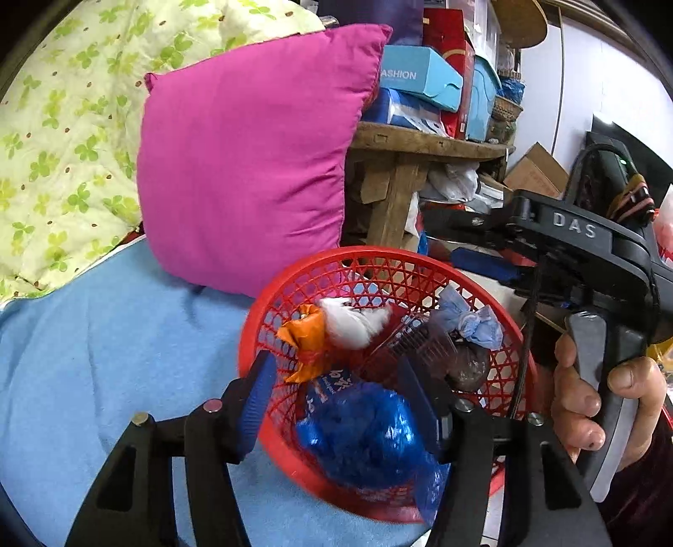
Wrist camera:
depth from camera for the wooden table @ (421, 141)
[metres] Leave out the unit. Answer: 0.410
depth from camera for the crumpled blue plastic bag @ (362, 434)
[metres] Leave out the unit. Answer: 0.114
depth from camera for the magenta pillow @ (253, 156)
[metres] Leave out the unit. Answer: 0.226
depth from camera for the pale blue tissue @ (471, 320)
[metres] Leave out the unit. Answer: 0.217
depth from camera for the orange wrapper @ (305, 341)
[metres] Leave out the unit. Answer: 0.214
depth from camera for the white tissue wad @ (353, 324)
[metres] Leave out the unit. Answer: 0.227
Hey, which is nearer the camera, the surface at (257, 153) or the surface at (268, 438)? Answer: surface at (268, 438)
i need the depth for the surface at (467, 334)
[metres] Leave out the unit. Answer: 0.217
